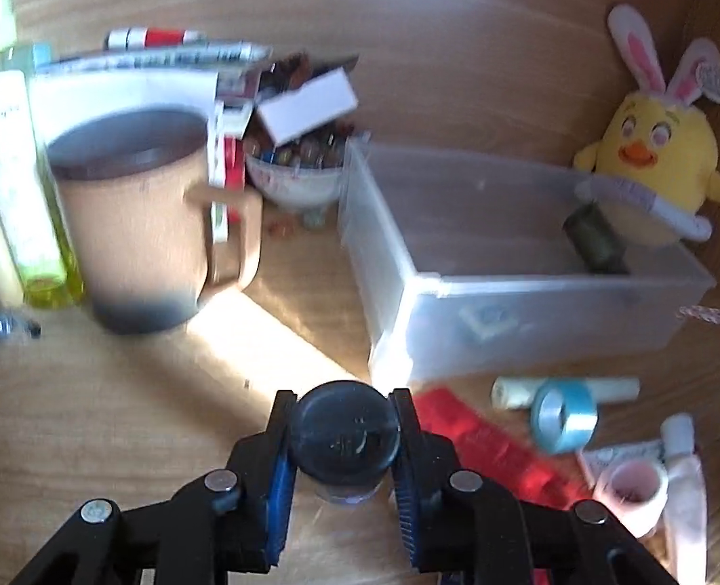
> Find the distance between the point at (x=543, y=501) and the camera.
5.7 inches
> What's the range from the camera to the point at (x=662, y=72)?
13.6 inches
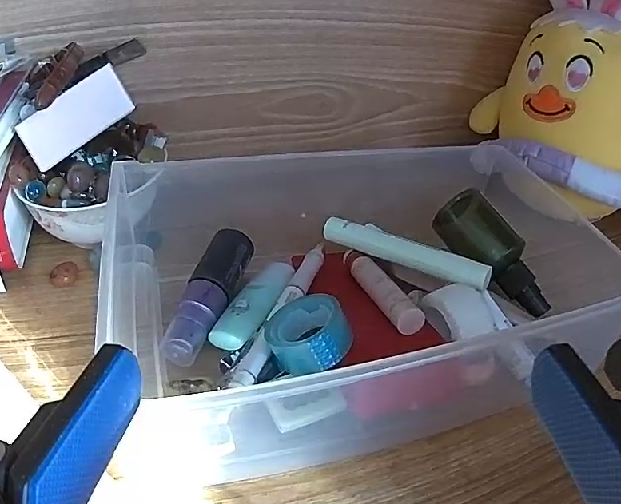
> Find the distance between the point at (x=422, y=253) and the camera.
11.0 inches
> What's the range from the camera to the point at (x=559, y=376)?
3.8 inches
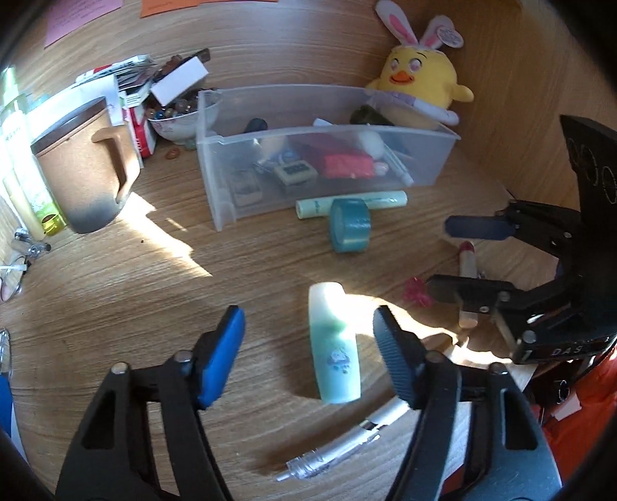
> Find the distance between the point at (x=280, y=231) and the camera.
7.4 inches
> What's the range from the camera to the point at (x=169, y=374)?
2.4 inches
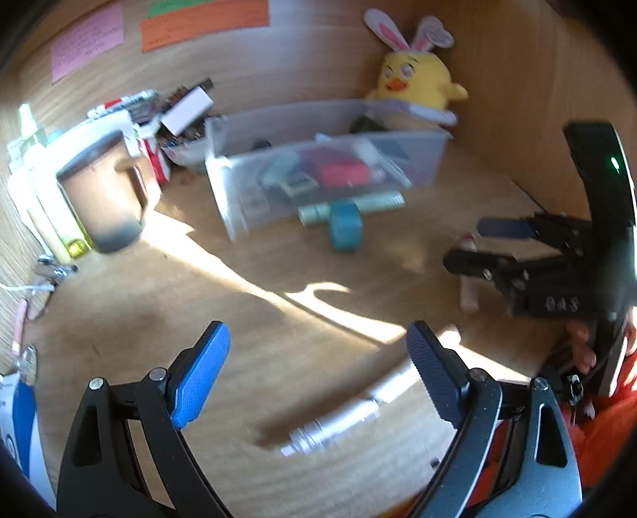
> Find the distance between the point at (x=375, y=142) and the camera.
7.9 inches
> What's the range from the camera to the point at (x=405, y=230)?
8.8 inches
